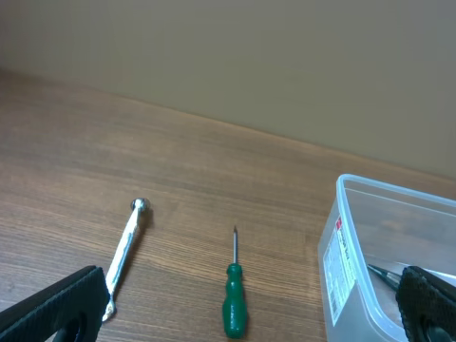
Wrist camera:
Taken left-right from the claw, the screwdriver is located 18 millimeters to the left.
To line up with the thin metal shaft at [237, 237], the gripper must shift left.
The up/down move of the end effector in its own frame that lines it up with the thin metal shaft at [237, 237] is 149 millimeters down.
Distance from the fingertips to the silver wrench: 270 millimeters.
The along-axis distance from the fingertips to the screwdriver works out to 115 millimeters.
